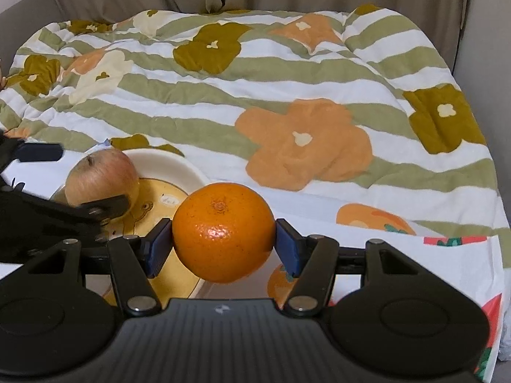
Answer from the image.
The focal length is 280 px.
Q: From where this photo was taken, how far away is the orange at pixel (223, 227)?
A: ~119 mm
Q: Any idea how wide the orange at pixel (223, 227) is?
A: ~50 mm
